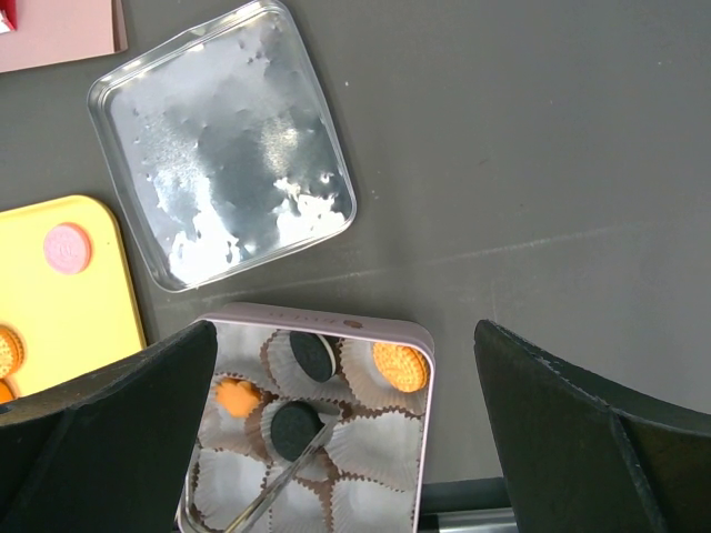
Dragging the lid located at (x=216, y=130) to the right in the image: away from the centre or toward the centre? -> toward the centre
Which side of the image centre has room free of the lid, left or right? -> right
